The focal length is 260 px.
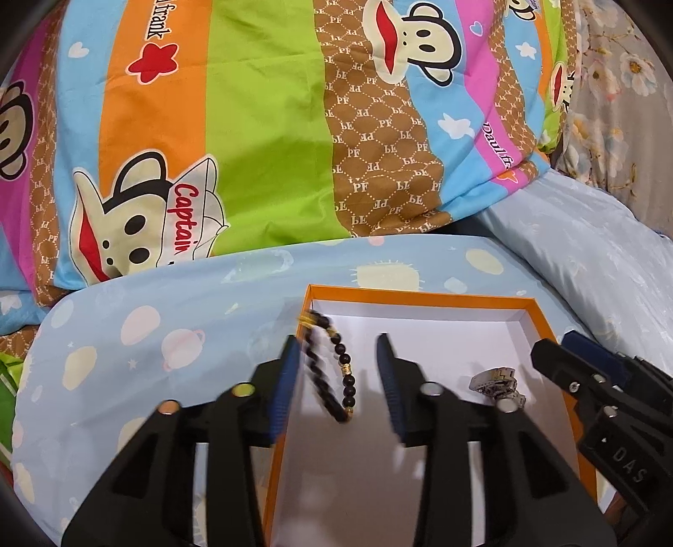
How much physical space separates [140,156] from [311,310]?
0.819ft

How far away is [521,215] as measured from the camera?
303mm

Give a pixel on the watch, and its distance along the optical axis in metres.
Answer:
[496, 380], 0.140 metres

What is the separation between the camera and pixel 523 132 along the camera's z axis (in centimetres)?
39.7

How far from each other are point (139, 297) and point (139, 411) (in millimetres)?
120

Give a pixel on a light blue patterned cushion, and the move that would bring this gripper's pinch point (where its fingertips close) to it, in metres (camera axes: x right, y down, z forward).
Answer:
(169,319), offset (-0.144, 0.006, 0.057)

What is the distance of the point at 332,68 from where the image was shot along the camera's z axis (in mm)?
253

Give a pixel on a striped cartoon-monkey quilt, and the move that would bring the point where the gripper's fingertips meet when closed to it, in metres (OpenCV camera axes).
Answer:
(273, 126), offset (-0.069, -0.198, 0.118)

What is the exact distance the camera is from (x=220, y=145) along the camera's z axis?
0.236 meters

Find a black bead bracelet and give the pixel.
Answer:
[342, 370]

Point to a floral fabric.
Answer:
(622,84)

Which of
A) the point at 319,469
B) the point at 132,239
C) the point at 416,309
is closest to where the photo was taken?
the point at 319,469

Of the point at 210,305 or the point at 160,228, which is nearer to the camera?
the point at 210,305

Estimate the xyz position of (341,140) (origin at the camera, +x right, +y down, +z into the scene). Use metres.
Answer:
(0.007, -0.164, 0.289)

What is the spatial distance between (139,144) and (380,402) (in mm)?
335

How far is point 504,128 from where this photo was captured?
383mm

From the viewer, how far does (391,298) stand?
19.7cm

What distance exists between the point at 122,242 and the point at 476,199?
457 millimetres

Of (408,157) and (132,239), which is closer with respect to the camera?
(132,239)

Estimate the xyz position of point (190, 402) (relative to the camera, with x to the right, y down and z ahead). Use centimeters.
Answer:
(-10.0, 8.9, 14.0)

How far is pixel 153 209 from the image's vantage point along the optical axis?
0.747 feet

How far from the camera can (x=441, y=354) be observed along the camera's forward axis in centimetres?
18.2

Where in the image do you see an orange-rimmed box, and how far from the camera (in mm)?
[421,299], 196 mm
